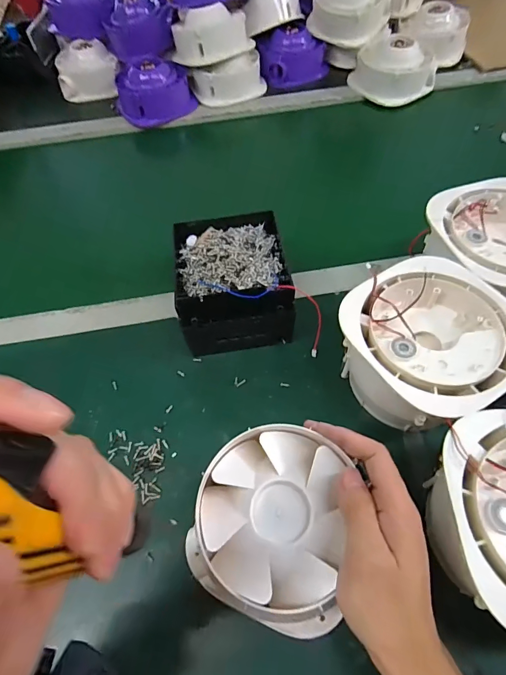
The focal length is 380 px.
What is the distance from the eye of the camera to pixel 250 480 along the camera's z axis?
0.913 ft

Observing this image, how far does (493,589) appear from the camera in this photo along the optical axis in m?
0.220

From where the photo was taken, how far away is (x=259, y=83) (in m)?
0.749

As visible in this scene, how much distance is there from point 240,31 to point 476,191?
0.546 m

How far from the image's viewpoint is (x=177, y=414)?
39.0cm

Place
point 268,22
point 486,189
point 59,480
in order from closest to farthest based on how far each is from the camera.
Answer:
point 59,480 < point 486,189 < point 268,22

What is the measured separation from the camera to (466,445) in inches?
10.49

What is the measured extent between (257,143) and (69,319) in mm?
877

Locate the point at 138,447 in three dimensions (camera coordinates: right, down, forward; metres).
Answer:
(-0.110, 0.107, 0.371)

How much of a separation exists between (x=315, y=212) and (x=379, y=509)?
1.092 meters

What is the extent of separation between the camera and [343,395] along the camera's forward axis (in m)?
0.390

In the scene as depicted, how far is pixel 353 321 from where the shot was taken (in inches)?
12.91

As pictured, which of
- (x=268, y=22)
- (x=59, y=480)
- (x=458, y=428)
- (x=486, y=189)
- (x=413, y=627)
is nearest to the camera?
(x=59, y=480)

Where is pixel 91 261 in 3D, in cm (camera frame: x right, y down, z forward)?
(-40.2, -18.9, 95.6)

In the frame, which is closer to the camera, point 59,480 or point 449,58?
point 59,480

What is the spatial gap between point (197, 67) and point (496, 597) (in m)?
0.833

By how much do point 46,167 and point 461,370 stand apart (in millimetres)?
854

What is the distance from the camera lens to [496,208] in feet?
1.338

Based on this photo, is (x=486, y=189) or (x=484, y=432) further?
(x=486, y=189)

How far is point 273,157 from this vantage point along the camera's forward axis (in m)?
1.132

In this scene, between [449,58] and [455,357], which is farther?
[449,58]

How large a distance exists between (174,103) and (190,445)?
0.627m

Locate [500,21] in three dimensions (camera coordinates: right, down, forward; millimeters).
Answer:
(628, -801, 973)
